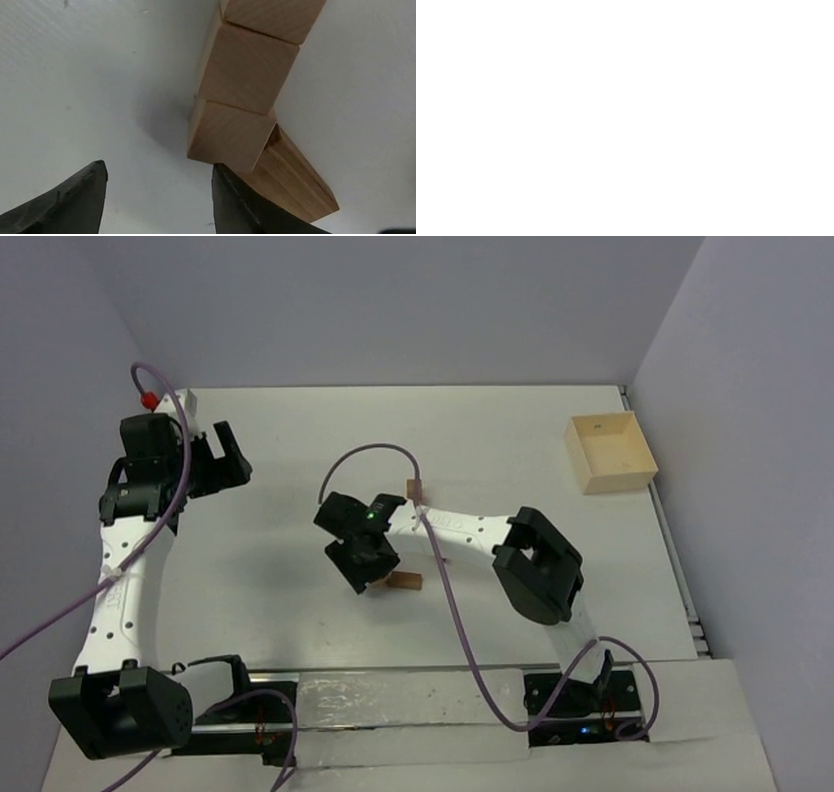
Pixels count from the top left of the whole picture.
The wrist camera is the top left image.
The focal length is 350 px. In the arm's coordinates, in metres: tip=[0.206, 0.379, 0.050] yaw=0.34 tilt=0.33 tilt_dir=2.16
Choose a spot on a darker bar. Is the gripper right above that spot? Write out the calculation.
Darker bar: pixel (290, 180)
Spot straight below the gripper: (166, 124)
Error right in the image ≈ 0.064 m
Error up in the image ≈ -0.023 m
Image right, in the arm's axes = (cos(yaw), sin(yaw)) = (cos(0.34), sin(0.34)) = (0.943, 0.333)
Image up, in the arm's axes = (-sin(yaw), cos(yaw)) = (-0.333, 0.943)
Move = error right × image right + error up × image up = 0.064 × (0.943, 0.333) + (-0.023) × (-0.333, 0.943) = (0.068, 0.000) m
Goal = tip + move = (0.206, 0.379) + (0.068, 0.000) = (0.274, 0.379) m
Length of the move = √(0.068² + 0.000²) = 0.068 m
Lined up (within 0.02 m)? 0.068 ≥ 0.02, so no
